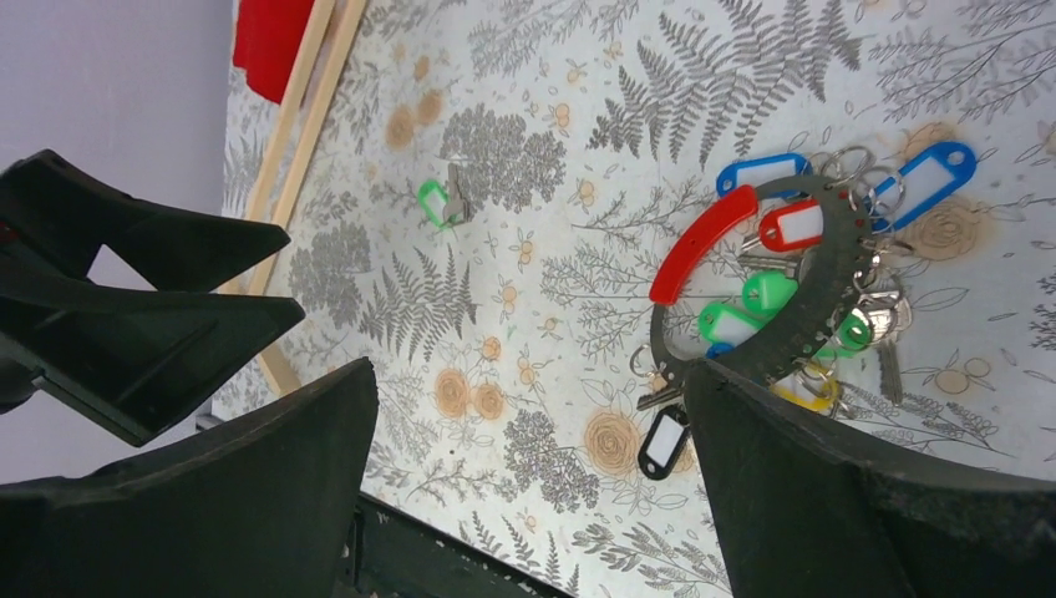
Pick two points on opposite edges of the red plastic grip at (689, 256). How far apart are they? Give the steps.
Physical span ≈ 8.0 cm
Endpoints: (652, 298), (752, 187)
Span in pixels = √((752 - 652)² + (298 - 187)²) = 149 px
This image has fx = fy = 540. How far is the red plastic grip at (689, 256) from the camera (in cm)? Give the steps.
Depth = focal length · physical span / span in pixels = 540 · 8.0 / 149 = 29.0 cm
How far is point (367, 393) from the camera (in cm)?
14.1
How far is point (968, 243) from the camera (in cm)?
23.2
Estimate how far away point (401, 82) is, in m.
0.478
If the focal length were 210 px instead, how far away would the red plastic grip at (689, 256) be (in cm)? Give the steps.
Depth = focal length · physical span / span in pixels = 210 · 8.0 / 149 = 11.3 cm
